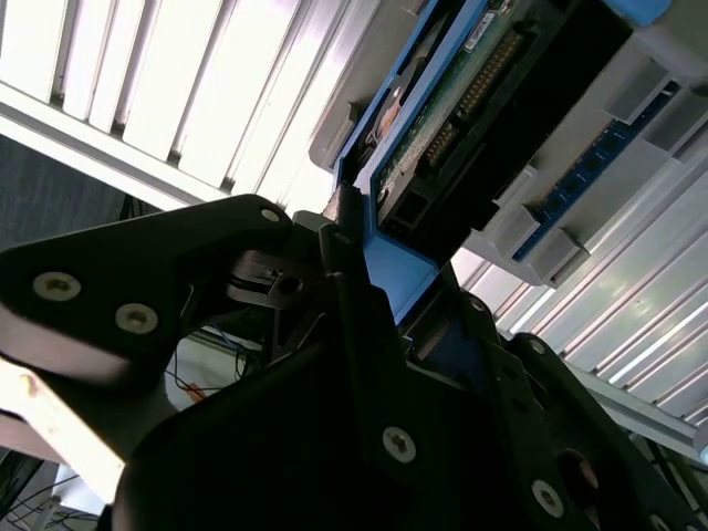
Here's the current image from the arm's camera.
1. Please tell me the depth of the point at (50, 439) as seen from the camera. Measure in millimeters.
about 66 mm
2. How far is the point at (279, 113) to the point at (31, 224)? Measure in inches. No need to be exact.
about 51 in
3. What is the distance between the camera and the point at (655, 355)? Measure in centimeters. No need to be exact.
about 38 cm
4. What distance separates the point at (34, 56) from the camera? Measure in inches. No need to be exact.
about 11 in
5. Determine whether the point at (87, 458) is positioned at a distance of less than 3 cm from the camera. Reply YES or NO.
NO
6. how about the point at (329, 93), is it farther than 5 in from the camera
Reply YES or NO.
YES
